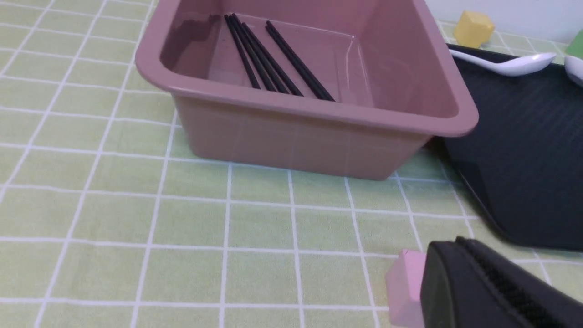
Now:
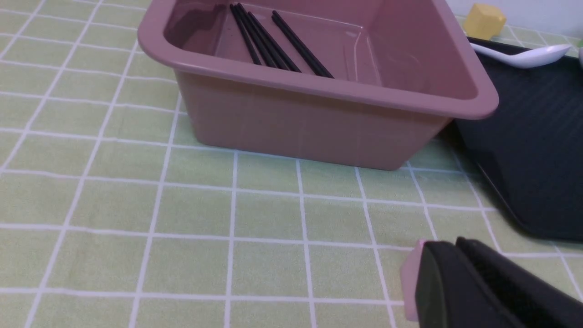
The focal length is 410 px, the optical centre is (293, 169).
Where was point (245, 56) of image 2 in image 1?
[240, 70]
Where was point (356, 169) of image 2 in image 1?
[345, 180]
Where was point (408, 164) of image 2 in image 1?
[395, 174]
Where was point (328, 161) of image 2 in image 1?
[318, 171]
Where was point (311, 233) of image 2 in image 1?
[301, 242]
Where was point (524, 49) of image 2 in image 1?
[511, 57]
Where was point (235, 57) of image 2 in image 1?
[229, 69]
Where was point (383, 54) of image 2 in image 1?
[373, 65]
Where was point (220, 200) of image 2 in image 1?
[215, 211]
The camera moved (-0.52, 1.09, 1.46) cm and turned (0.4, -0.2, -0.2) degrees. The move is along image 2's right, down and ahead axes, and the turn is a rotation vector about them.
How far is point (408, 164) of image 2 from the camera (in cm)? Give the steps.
Match in image 1: (395, 174)
Lens distortion: small
Corrected for the turn = (395, 174) rotated by (-0.4, 0.2, 0.2) degrees = (397, 177)
Parallax in y = 177 - 164 = 13 px
Pixels from centre = 177 - 169 = 8 px
Depth = (focal length * move down - pixels from centre * move ahead) / parallax = (410 * 1.09 - 8 * 1.46) / 13 = (446.9 - 11.68) / 13 = 435.22 / 13 = 33.5 cm
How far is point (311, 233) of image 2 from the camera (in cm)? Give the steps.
Match in image 1: (301, 242)
Lens distortion: small
Corrected for the turn = (301, 242) rotated by (-0.4, 0.2, 0.2) degrees = (302, 245)
Parallax in y = 245 - 233 = 12 px
Pixels from centre = 245 - 169 = 76 px
Depth = (focal length * move down - pixels from centre * move ahead) / parallax = (410 * 1.09 - 76 * 1.46) / 12 = (446.9 - 110.96) / 12 = 335.94 / 12 = 28.0 cm
